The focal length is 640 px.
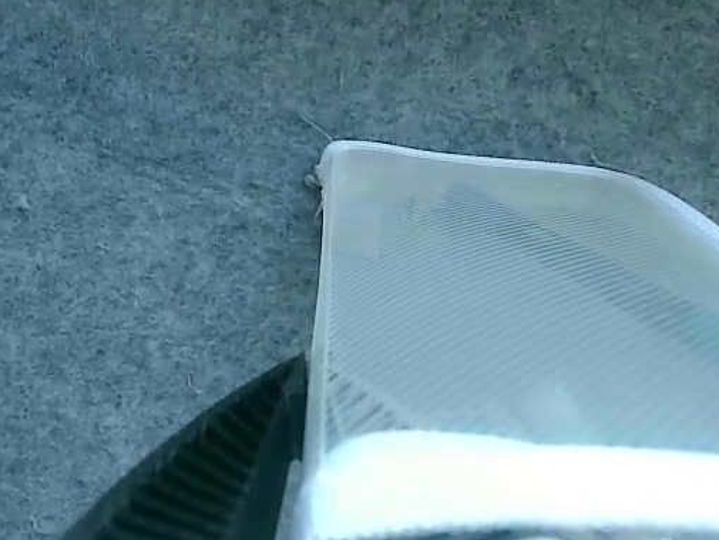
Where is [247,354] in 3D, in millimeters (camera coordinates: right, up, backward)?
(-47, -35, -265)

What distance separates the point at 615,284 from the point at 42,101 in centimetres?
24.6

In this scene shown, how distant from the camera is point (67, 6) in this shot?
27.6 cm

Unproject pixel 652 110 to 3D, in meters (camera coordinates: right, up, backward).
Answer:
(0.125, 0.068, -0.284)

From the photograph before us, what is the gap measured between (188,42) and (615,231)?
194mm

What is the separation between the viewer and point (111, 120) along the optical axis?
0.891 ft

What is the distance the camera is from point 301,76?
0.278 meters

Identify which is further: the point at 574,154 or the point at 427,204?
the point at 574,154

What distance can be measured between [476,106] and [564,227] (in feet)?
0.215

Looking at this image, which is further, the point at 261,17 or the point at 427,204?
the point at 261,17

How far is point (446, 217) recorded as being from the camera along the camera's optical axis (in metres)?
0.254

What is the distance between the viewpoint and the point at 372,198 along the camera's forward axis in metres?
0.256

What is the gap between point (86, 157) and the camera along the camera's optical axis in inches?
10.61

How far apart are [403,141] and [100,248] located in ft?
0.446

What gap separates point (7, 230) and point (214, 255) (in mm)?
87

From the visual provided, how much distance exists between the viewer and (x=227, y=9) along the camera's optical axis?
279 mm

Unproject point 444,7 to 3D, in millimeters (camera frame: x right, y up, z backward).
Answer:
(37, 113, -284)

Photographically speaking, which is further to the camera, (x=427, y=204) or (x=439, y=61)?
(x=439, y=61)

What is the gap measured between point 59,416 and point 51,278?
2.25 inches

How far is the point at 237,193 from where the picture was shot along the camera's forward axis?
10.68 inches

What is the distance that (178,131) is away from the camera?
10.73 inches
